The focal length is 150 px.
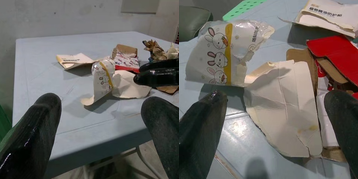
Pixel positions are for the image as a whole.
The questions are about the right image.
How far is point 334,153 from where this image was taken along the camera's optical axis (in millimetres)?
127

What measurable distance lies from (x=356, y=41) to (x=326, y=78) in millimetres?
69

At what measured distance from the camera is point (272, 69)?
15.2 centimetres

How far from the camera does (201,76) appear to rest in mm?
159

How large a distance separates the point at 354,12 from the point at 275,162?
28.5 centimetres

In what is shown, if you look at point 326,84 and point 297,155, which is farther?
point 326,84

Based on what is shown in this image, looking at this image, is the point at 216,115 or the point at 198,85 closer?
the point at 216,115

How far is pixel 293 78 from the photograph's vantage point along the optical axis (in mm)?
140

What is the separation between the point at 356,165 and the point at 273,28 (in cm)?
11.5

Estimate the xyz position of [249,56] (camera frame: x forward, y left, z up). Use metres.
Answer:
(0.137, 0.018, 0.030)

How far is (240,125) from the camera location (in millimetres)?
153

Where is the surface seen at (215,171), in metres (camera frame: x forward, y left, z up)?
(0.128, 0.045, -0.070)

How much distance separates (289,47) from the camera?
234 millimetres

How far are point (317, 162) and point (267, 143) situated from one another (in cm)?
4.5

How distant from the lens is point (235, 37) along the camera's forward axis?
0.447 feet

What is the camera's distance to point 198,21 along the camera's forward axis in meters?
0.812

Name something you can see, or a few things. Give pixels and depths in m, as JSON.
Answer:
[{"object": "rabbit-printed wrapper", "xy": [222, 52], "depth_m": 0.143}, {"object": "cream torn carton sheet", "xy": [285, 100], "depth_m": 0.137}]

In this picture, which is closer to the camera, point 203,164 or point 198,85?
point 203,164
